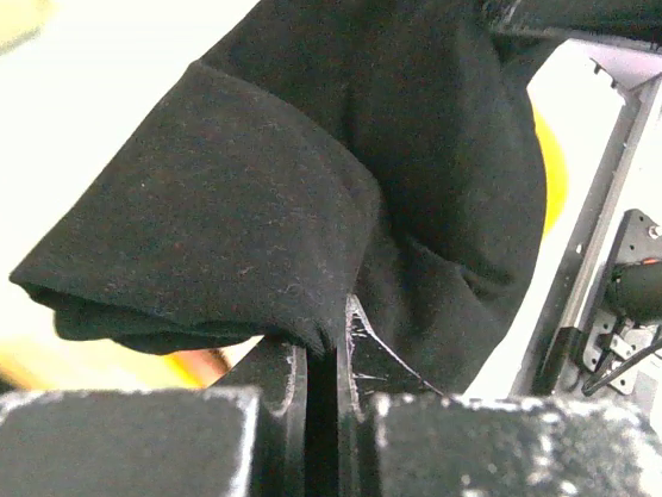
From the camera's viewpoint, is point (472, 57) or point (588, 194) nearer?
point (472, 57)

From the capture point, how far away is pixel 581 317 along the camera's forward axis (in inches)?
18.76

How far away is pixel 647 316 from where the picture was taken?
456mm

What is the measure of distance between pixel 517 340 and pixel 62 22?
48.2 cm

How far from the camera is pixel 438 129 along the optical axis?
179 millimetres

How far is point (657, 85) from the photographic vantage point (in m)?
0.588

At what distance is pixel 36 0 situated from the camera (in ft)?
1.067

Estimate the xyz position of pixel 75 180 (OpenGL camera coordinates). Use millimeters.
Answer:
(-190, 51, -342)

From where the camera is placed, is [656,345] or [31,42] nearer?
[31,42]

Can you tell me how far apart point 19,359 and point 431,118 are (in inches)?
11.99

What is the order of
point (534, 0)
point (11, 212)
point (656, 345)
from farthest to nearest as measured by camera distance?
1. point (656, 345)
2. point (11, 212)
3. point (534, 0)

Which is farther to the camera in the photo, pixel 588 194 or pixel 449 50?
pixel 588 194

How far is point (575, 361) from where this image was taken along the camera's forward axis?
1.506 feet

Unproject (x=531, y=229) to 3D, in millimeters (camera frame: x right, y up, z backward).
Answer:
(96, 9, -221)

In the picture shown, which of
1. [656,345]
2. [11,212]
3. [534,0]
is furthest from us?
[656,345]

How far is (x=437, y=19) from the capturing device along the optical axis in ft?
0.582

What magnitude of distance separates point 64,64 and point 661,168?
2.112 ft

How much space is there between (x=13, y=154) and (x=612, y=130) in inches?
24.51

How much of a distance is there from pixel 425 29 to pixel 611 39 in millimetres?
66

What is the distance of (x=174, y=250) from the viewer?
13.1 centimetres

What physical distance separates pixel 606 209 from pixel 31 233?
0.569m

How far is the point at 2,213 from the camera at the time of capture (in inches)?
12.68

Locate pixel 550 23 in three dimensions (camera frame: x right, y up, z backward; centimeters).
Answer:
(8.1, 8.3, -16.9)
